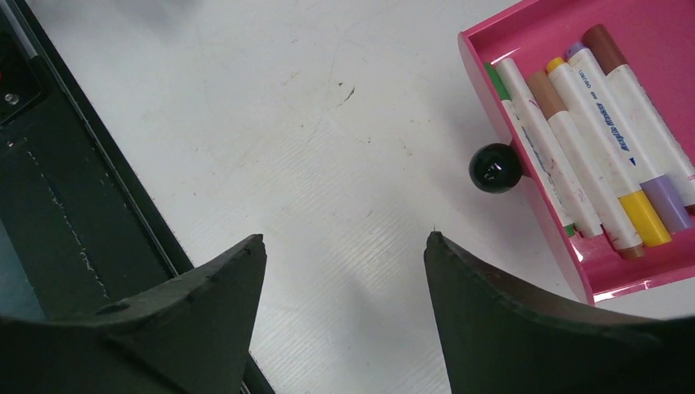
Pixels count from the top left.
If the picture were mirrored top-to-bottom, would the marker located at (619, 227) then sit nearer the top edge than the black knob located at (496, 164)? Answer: yes
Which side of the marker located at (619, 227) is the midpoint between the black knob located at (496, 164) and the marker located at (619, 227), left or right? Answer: left
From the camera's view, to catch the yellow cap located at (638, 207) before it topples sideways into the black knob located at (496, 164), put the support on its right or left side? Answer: left
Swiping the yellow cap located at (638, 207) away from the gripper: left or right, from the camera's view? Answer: right
